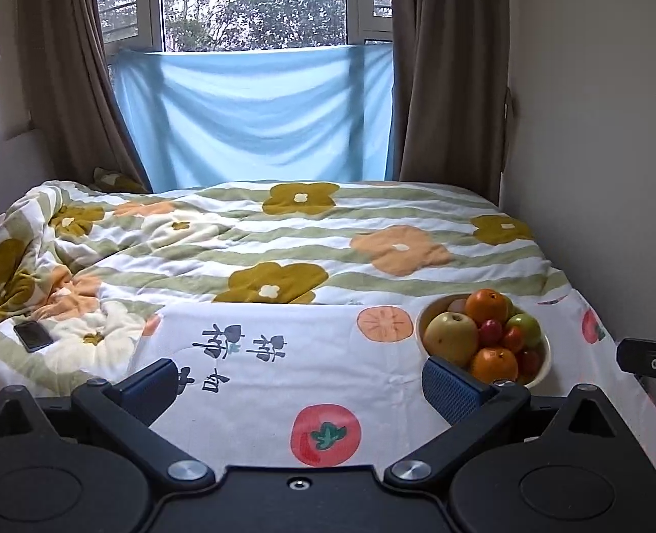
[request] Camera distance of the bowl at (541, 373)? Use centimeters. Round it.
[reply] 42 cm.
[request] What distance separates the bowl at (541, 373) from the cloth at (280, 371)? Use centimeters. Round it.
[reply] 34 cm or so.
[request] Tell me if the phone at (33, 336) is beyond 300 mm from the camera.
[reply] yes
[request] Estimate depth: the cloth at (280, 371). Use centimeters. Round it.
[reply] Estimated at 47 cm.
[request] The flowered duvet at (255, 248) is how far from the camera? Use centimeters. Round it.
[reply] Estimated at 112 cm.
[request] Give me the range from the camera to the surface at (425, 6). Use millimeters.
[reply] About 1228 mm from the camera.
